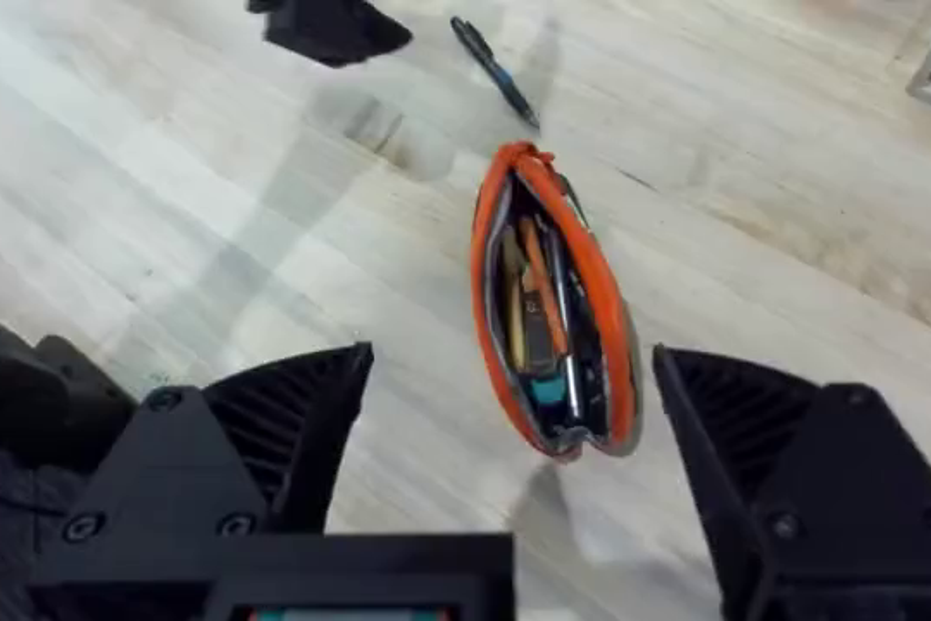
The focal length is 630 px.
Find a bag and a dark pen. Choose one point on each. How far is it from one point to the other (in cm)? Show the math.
Bag: pixel (554, 326), depth ≈ 43.4 cm
Dark pen: pixel (466, 31), depth ≈ 57.6 cm
Offset across the image ≈ 27.3 cm
Depth offset = 57.6 - 43.4 = 14.2 cm
Distance = √(offset across the image² + depth offset²) = √(27.3² + 14.2²) = 30.8 cm
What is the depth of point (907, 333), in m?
0.44
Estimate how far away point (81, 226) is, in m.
0.59
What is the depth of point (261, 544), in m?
0.10
